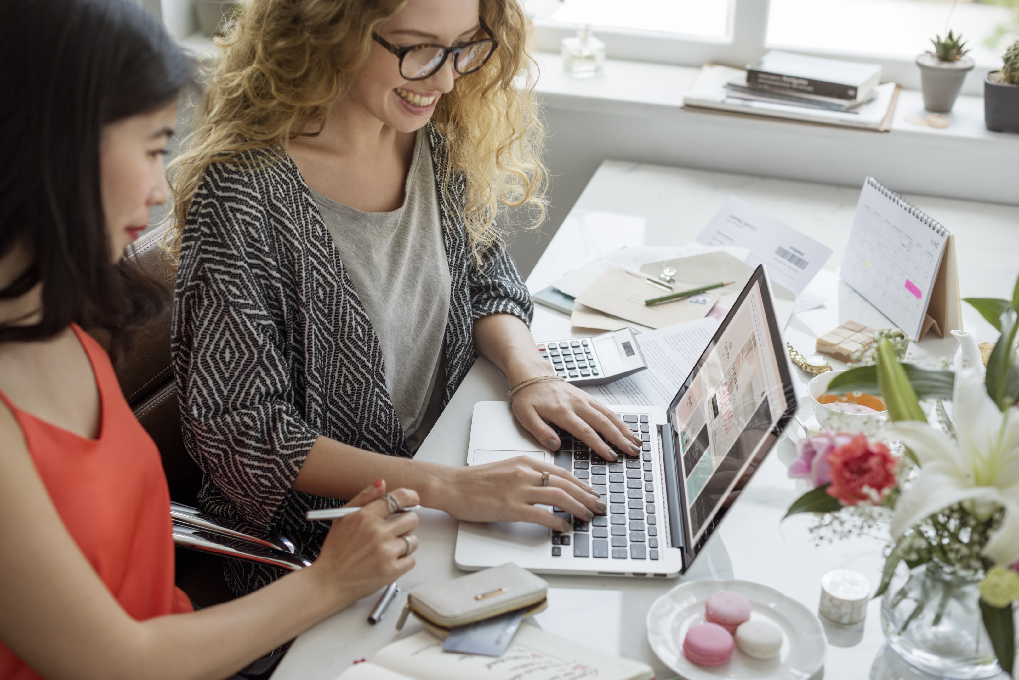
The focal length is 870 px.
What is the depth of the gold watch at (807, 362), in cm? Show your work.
Edge pixels: (787, 349), (831, 368)
Real size ≈ 7.2 cm
Size in pixels = √((831 − 787)² + (368 − 349)²) = 48 px
Distance = focal length × real size ÷ size in pixels = 870 × 7.2 ÷ 48 = 130.5 cm
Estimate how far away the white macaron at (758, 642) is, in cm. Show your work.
Edge pixels: (734, 639), (782, 639)
Real size ≈ 4.4 cm
Size in pixels = 782 − 734 = 48 px
Distance = focal length × real size ÷ size in pixels = 870 × 4.4 ÷ 48 = 79.8 cm
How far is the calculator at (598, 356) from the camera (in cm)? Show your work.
Edge pixels: (546, 360), (638, 344)
Real size ≈ 14.1 cm
Size in pixels = √((638 − 546)² + (360 − 344)²) = 93 px
Distance = focal length × real size ÷ size in pixels = 870 × 14.1 ÷ 93 = 131.9 cm
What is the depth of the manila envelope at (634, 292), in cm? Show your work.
Edge pixels: (588, 286), (703, 316)
Real size ≈ 20.4 cm
Size in pixels = √((703 − 588)² + (316 − 286)²) = 119 px
Distance = focal length × real size ÷ size in pixels = 870 × 20.4 ÷ 119 = 149.1 cm
